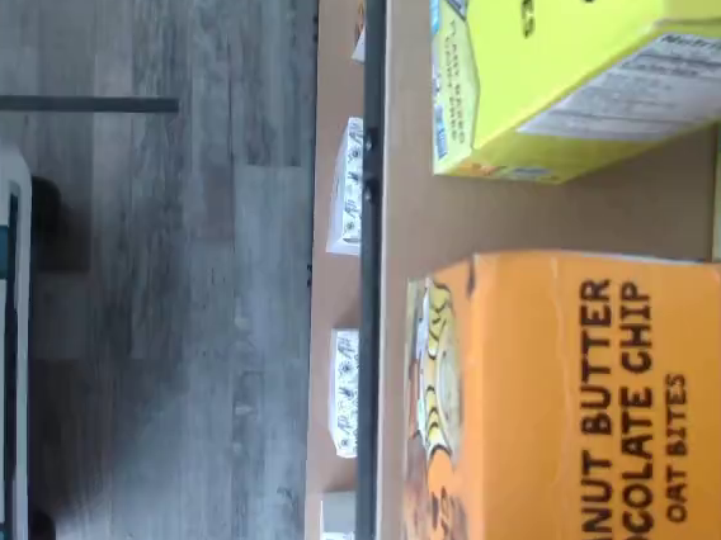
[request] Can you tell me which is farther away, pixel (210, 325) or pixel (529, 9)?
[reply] Pixel (210, 325)
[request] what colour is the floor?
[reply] the floor is grey.
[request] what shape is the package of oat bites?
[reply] it's a rectangular box.
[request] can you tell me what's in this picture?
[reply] it's a sideways view of shelves holding some colourful snack boxes and a few small white patterned packages, with a wood-look floor beside them.
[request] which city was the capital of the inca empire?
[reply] cusco
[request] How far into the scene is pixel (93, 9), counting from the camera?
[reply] 994 millimeters
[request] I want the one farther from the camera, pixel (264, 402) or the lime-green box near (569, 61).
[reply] Pixel (264, 402)
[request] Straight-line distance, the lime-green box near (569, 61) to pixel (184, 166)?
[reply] 875 millimeters
